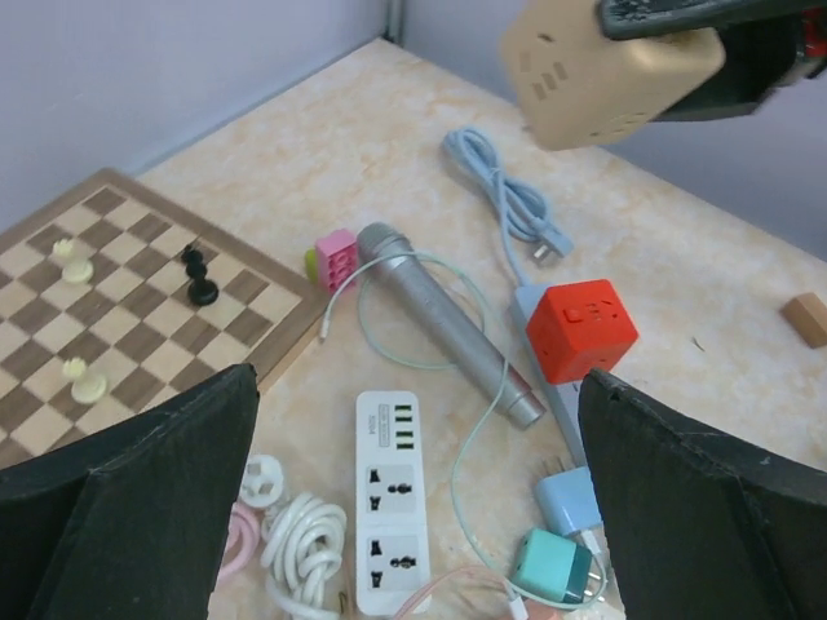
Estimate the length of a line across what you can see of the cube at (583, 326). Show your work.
Actual size ≈ 7.8 cm
Edges: (534, 348), (624, 309)
Size in the image = sqrt((624 - 534)^2 + (348 - 309)^2) = 98 px
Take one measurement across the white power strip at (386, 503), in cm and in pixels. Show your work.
Actual size ≈ 4.7 cm
Edges: (357, 504), (424, 503)
Size in the image = sqrt((424 - 357)^2 + (504 - 503)^2) = 67 px
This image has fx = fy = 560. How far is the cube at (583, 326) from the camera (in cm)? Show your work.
Depth = focal length * actual size / size in the image = 560 * 7.8 / 98 = 44.6 cm
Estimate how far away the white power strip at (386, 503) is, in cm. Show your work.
Depth = focal length * actual size / size in the image = 560 * 4.7 / 67 = 39.3 cm
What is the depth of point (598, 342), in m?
0.419
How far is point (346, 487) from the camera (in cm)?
42.5
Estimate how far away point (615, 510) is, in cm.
12.0
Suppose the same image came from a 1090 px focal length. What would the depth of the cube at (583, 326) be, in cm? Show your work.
Depth = focal length * actual size / size in the image = 1090 * 7.8 / 98 = 86.8 cm
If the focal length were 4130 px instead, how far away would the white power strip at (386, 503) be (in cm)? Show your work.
Depth = focal length * actual size / size in the image = 4130 * 4.7 / 67 = 289.7 cm
